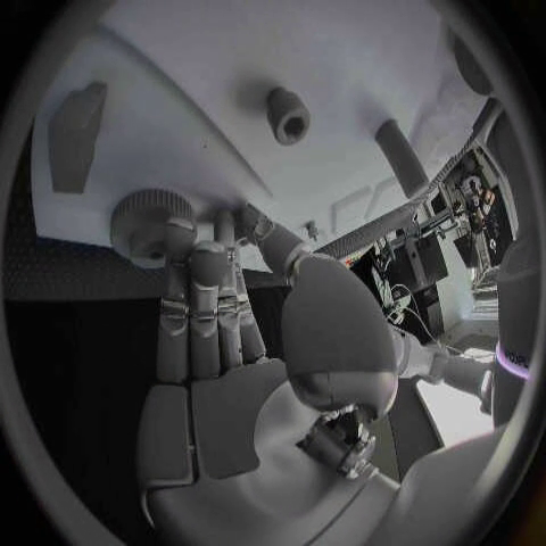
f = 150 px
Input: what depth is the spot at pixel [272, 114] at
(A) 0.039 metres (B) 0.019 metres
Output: A
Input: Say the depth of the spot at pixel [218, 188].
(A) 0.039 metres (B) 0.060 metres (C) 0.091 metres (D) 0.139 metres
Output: C
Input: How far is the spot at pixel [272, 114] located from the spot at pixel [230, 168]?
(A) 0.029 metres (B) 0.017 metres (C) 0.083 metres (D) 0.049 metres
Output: D
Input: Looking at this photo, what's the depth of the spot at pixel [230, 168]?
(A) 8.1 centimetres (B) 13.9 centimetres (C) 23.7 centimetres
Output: A
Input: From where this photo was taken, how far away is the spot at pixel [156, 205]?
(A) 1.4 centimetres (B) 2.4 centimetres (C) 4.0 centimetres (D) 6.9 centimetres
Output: D
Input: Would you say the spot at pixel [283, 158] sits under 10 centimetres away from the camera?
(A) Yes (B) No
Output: A
